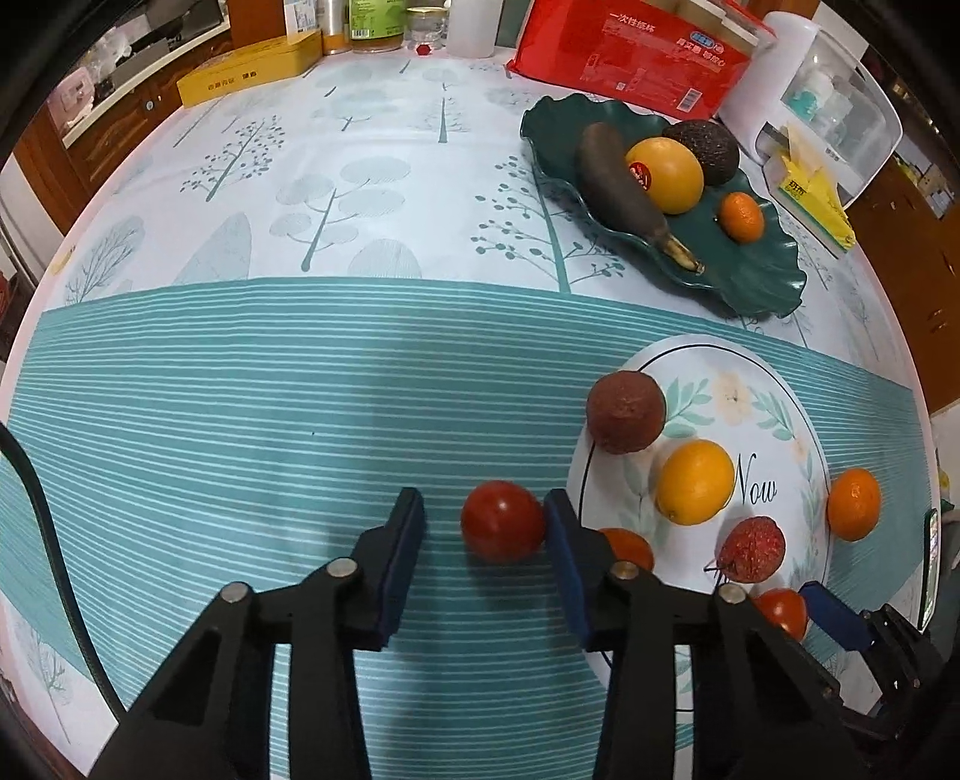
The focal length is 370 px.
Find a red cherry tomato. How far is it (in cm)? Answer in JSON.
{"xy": [502, 521], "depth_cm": 10.7}
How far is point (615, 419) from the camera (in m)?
0.123
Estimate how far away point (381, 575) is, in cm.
7.6
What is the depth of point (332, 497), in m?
0.124
